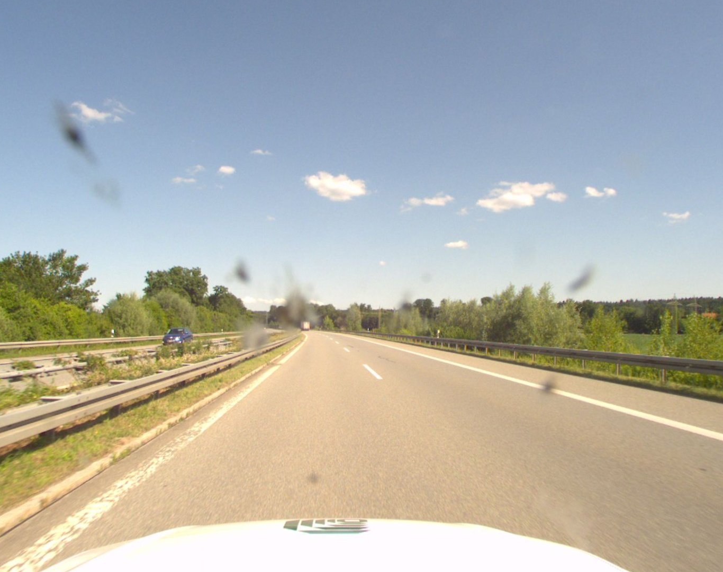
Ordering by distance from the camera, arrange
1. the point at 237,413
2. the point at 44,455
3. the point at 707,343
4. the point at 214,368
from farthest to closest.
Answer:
the point at 707,343 > the point at 214,368 > the point at 237,413 > the point at 44,455

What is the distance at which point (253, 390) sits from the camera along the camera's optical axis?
1259cm

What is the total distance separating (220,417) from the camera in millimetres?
8655

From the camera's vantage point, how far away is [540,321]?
35.3 metres

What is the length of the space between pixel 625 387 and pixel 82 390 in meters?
11.5

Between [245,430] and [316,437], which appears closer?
[316,437]

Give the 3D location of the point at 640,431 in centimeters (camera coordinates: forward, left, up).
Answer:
(743, -388, -203)

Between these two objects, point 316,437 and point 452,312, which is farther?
point 452,312

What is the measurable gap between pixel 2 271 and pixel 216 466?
247 feet

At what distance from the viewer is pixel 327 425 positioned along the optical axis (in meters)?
7.84

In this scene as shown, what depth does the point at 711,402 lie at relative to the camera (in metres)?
10.1

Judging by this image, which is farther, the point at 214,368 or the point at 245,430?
the point at 214,368

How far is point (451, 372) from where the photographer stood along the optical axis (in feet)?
55.9

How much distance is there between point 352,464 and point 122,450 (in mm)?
2814

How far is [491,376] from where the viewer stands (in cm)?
1561

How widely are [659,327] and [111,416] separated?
2313cm

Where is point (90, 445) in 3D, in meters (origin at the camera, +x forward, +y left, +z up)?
(5.76, 3.26, -1.88)

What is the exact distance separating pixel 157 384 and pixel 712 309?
2157cm

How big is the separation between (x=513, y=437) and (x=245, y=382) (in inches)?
357

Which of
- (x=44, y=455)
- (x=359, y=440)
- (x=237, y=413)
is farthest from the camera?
(x=237, y=413)

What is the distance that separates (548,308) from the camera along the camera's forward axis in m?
36.0

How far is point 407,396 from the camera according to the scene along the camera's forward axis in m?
11.2

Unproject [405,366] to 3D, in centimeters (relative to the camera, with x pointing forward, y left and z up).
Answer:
(1960, -158, -307)
